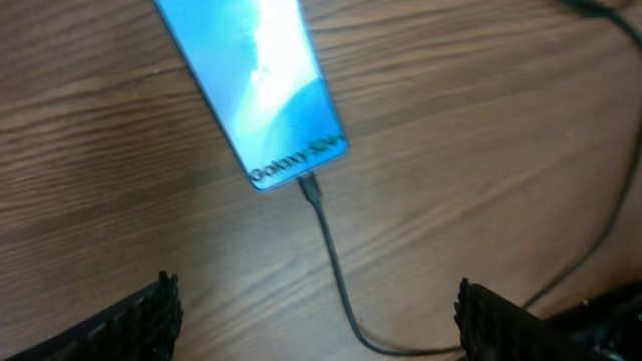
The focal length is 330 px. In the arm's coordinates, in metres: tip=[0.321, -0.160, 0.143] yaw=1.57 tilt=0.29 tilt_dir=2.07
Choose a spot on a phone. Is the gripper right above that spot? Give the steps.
Phone: pixel (242, 38)
Going straight down, the gripper lands at: (269, 166)
Offset right in the image ≈ -0.014 m
Offset up in the image ≈ 0.081 m
Image right, in the arm's axes = (cos(yaw), sin(yaw)) = (cos(1.57), sin(1.57)) = (0.001, 1.000)
Image up, in the arm's axes = (-sin(yaw), cos(yaw)) = (-1.000, 0.001)
Move = offset right × image right + offset up × image up = -0.014 × (0.001, 1.000) + 0.081 × (-1.000, 0.001) = (-0.081, -0.014) m
Goal = tip + move = (0.321, -0.160) + (-0.081, -0.014) = (0.240, -0.174) m
Distance to move = √((-0.081)² + (-0.014)²) = 0.082 m
Lined up (within 0.02 m)? 0.082 ≥ 0.02, so no
